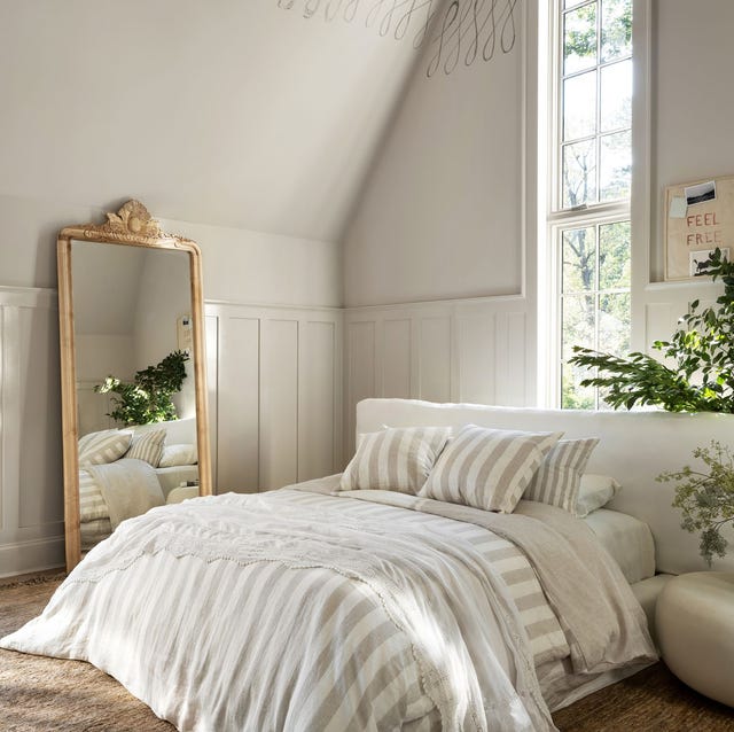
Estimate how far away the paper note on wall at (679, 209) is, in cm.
368.4
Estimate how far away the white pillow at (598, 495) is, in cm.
334.6
